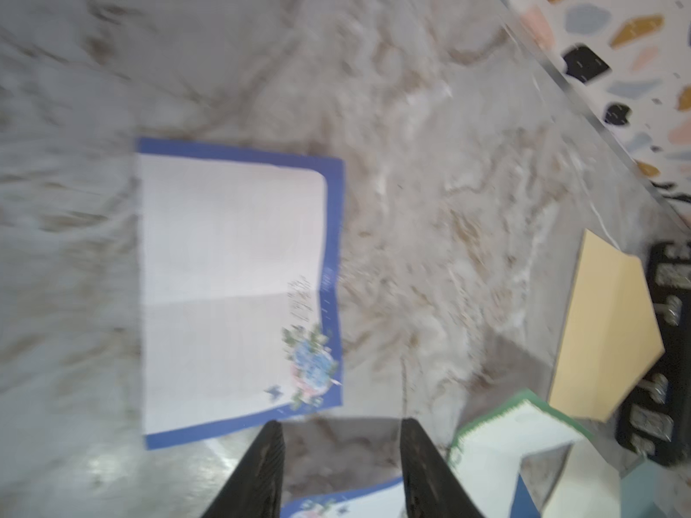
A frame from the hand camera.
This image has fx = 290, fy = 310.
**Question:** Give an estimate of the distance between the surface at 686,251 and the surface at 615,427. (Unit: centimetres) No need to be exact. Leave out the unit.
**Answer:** 26

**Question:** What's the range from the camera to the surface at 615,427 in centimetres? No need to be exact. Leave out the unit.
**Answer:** 43

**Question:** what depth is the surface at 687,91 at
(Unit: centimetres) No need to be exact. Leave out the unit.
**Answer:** 32

